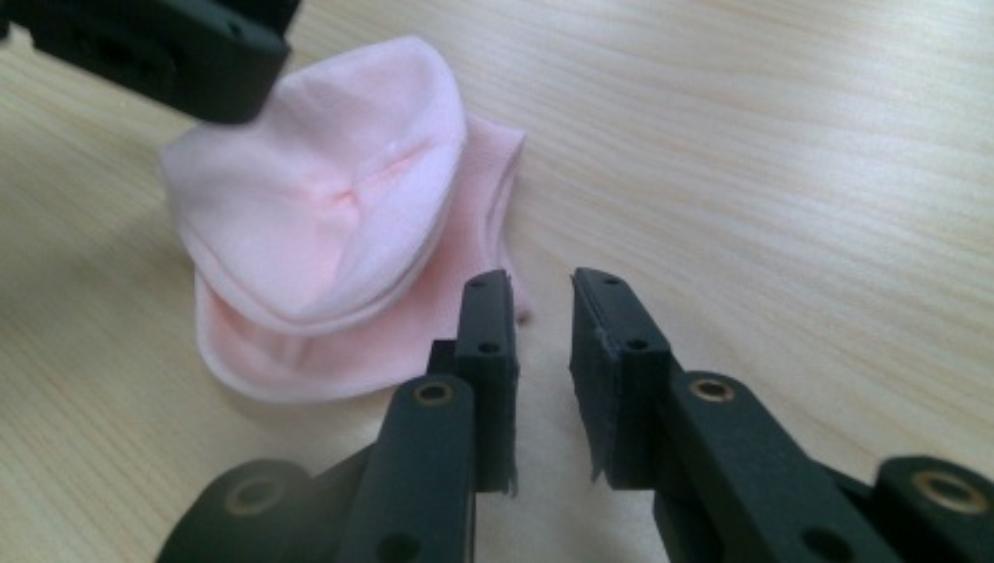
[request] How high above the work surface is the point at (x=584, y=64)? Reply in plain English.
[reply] It's 0.0 inches up.
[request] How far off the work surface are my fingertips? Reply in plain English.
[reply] The tips are 0.6 inches up.
